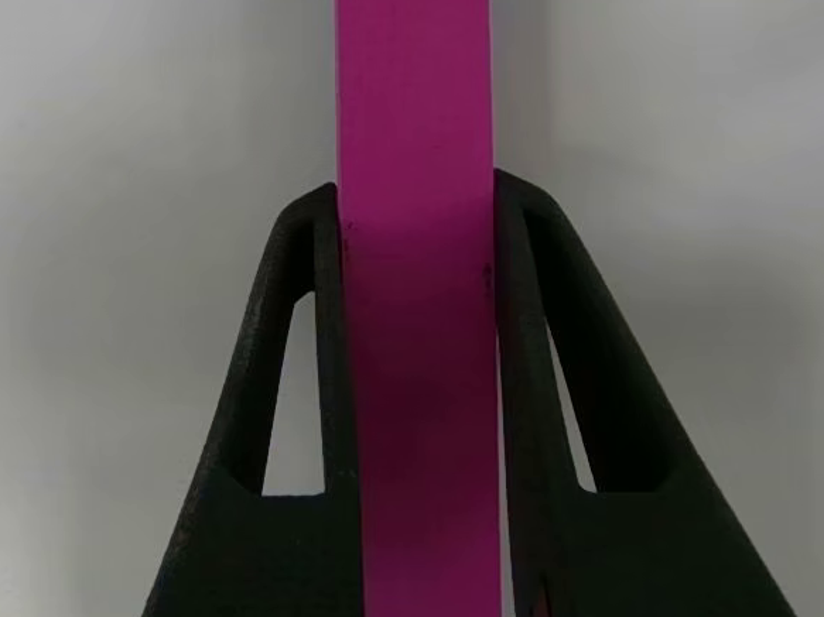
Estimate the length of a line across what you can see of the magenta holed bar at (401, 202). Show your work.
Real size ≈ 2.0 cm
Endpoints: (338, 204), (492, 201)
Size in pixels = √((492 - 338)² + (204 - 201)²) = 154 px
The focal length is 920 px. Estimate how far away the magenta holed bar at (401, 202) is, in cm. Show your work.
Distance from the camera = focal length · real size / size in pixels = 920 · 2.0 / 154 = 11.9 cm
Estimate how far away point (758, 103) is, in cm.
13.6
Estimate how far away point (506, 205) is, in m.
0.117
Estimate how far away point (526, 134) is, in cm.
13.7
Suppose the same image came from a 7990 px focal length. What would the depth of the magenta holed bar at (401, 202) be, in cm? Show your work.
Distance from the camera = focal length · real size / size in pixels = 7990 · 2.0 / 154 = 103.8 cm
